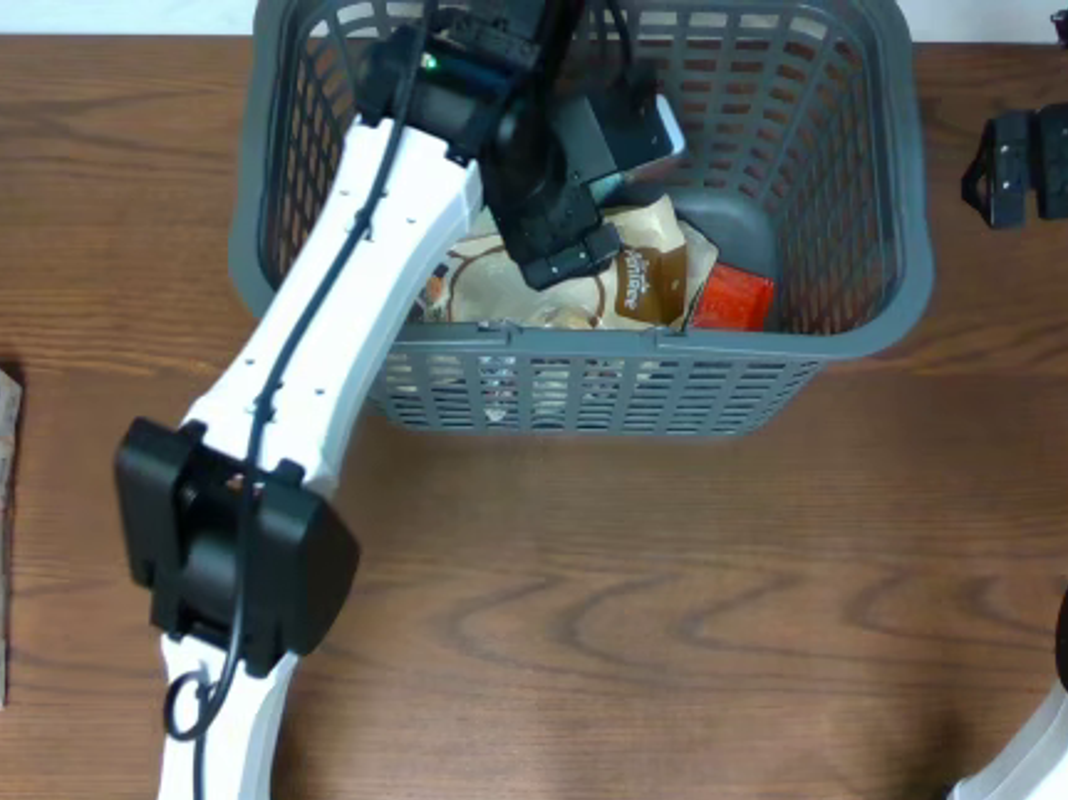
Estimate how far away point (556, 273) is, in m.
0.733
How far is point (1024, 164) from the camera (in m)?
0.679
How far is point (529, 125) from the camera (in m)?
0.575
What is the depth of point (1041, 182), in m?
0.661
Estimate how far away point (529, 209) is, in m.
0.706
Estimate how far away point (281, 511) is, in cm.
47.7
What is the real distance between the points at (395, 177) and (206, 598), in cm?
21.7
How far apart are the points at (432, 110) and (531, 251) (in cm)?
19.1
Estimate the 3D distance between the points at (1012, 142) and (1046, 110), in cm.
2.8
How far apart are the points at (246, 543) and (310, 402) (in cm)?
6.7
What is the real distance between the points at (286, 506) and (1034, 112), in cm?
49.3
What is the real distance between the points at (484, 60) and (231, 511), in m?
0.250
